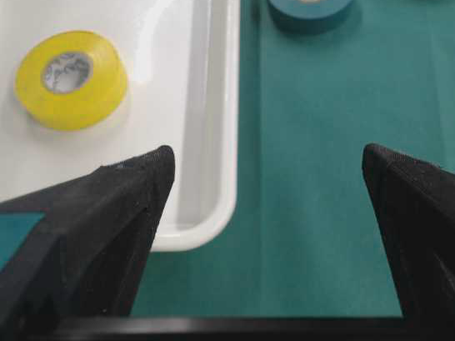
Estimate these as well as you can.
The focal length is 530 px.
The span of the yellow roll @ x=71, y=78 from edge to edge is 7.3 cm.
The z-distance from the camera to the yellow roll @ x=71, y=78 is 38.7 cm.
